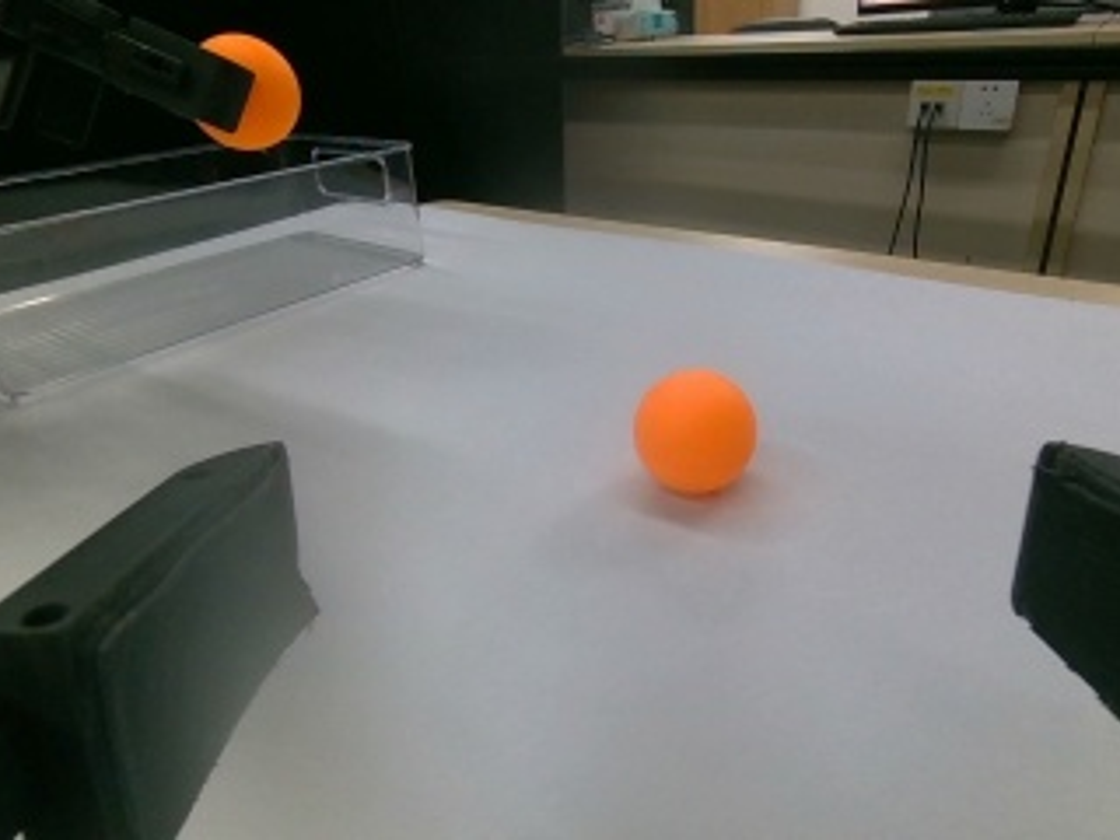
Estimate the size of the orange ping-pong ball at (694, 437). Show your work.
Physical size ≈ 4.0 cm
Endpoints: (694, 369), (694, 495)
Size in pixels = 495 - 369 = 126 px
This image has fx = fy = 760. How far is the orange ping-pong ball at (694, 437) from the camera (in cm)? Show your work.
Distance from the camera = focal length · physical size / size in pixels = 760 · 4.0 / 126 = 24.1 cm
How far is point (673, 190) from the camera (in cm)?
181.2
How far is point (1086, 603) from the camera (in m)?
0.081
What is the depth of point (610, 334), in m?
0.378
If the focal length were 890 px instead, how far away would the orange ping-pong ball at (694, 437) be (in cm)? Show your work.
Distance from the camera = focal length · physical size / size in pixels = 890 · 4.0 / 126 = 28.3 cm
